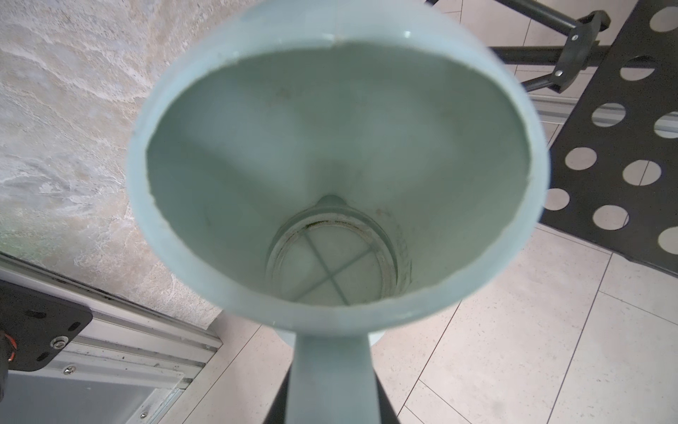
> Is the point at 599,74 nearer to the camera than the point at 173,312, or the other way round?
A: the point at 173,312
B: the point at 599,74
B
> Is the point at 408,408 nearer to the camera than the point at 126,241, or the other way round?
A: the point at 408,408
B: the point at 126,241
B
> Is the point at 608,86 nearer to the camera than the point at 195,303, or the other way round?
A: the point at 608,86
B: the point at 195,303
A
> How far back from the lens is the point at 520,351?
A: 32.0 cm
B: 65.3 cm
A
